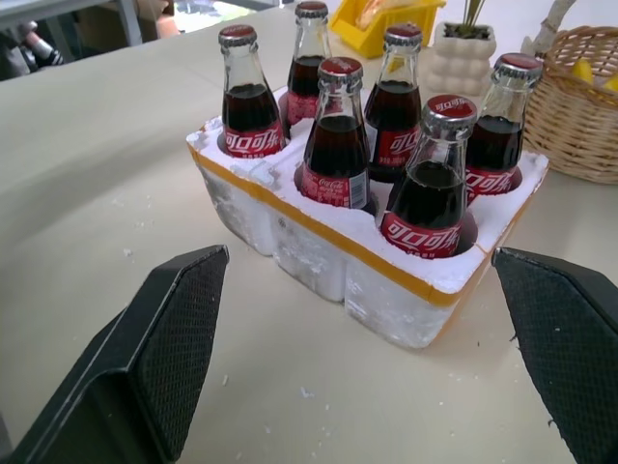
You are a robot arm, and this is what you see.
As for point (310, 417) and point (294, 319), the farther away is point (294, 319).
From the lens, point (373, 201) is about 0.301 metres away.
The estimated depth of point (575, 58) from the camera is 0.502 metres.
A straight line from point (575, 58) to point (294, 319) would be 0.515 metres long.
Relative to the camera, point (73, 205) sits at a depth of 0.412 metres.
